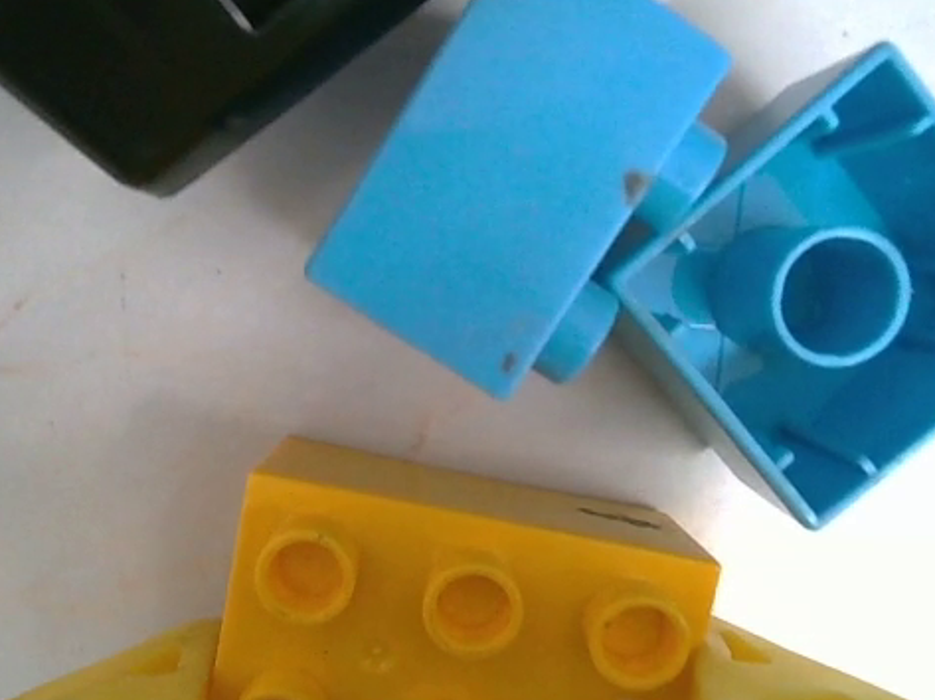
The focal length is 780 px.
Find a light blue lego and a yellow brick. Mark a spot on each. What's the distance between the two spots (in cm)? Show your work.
Light blue lego: pixel (546, 125), depth ≈ 5.8 cm
Yellow brick: pixel (420, 613), depth ≈ 7.5 cm
Difference in the image plane ≈ 4.3 cm
Depth difference = 7.5 - 5.8 = 1.7 cm
Distance = √(difference in the image plane² + depth difference²) = √(4.3² + 1.7²) = 4.6 cm
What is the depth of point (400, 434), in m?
0.094
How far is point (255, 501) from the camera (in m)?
0.075
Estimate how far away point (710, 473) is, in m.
0.095
